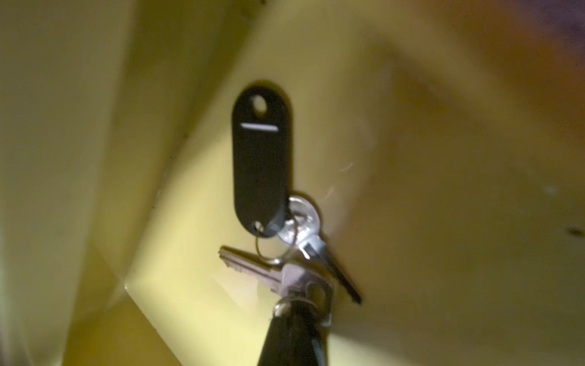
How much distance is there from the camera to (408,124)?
0.224ft

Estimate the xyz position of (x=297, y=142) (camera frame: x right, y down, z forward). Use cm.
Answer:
(0.2, -1.2, 8.3)

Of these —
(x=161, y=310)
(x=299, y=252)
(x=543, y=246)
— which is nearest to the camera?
(x=543, y=246)

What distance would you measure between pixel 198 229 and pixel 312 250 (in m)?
0.056

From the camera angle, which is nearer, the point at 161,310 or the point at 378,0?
the point at 378,0

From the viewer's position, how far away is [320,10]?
0.224 feet

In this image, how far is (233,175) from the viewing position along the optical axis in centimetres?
9.1

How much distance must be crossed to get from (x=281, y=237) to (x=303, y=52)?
57mm

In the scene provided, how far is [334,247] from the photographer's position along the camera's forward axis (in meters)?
0.086

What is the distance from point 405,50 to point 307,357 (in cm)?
8.2

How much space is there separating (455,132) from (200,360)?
0.160 m

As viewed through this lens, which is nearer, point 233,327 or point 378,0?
point 378,0

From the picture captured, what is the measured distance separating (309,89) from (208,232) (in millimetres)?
70

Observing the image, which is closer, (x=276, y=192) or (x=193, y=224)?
(x=276, y=192)

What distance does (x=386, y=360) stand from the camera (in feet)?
0.291

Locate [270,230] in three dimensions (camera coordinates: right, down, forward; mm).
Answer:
(-8, 16, 90)

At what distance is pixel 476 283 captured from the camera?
0.069m

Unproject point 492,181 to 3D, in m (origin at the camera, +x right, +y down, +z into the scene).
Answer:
(0.049, 0.000, 0.063)

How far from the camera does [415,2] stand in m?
0.062

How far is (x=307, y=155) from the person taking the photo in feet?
0.272

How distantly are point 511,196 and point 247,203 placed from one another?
0.076m

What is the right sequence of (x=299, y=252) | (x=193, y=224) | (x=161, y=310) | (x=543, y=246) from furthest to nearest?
(x=161, y=310), (x=193, y=224), (x=299, y=252), (x=543, y=246)

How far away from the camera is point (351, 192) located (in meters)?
0.080
